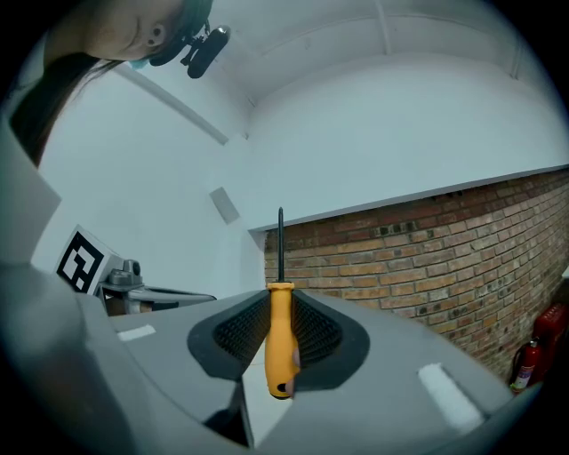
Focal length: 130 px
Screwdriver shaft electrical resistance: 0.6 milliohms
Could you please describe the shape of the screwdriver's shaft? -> It is a long, thin, straight rod.
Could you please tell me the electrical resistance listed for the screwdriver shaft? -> 0.6 milliohms
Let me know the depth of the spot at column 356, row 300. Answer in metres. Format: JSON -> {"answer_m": 0.559}
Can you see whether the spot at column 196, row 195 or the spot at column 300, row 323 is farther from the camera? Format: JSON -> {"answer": "spot at column 196, row 195"}
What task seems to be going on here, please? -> Holding a screwdriver with a gripper
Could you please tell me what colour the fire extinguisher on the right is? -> Red
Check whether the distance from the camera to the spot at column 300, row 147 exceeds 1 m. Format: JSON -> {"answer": false}
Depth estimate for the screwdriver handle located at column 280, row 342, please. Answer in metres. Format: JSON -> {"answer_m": 0.090}
